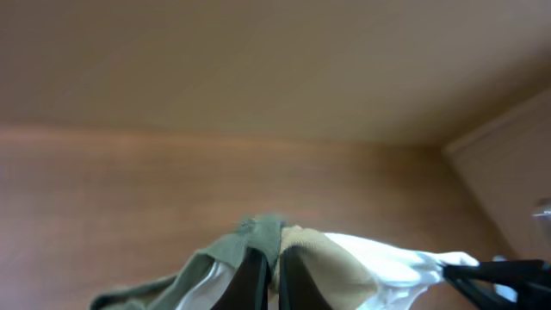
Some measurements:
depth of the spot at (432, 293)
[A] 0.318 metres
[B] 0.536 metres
B
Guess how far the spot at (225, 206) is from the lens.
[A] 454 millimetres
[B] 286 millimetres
A
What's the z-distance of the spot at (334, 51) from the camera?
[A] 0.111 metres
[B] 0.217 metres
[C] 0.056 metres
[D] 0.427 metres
D
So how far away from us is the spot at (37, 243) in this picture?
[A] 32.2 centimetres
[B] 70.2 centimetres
A
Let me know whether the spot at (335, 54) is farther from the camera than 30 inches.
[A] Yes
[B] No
B
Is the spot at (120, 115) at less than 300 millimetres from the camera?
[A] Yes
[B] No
B
